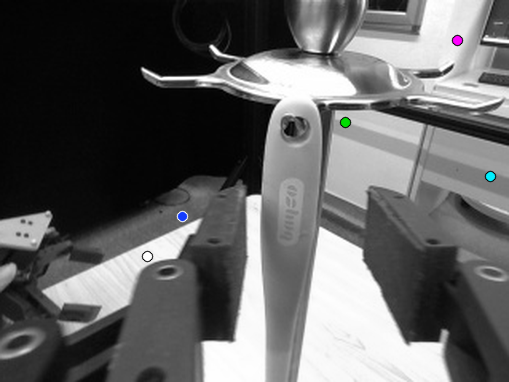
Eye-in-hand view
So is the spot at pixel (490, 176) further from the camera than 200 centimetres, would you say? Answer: nope
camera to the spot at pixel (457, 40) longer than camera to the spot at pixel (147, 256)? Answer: yep
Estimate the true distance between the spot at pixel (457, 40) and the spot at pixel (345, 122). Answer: around 55 centimetres
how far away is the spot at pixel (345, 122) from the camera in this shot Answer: around 162 centimetres
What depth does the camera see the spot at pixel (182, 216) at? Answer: around 178 centimetres
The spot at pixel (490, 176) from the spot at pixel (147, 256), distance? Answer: around 127 centimetres
